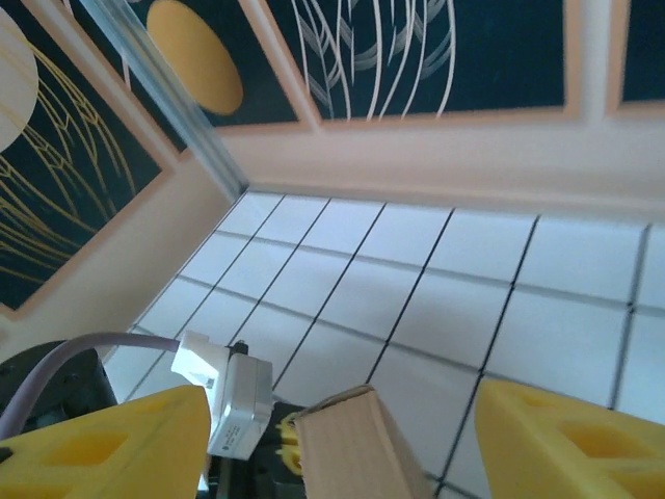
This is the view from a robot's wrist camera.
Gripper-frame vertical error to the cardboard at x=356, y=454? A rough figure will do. Down 102mm.
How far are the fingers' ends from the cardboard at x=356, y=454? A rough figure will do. 122mm.
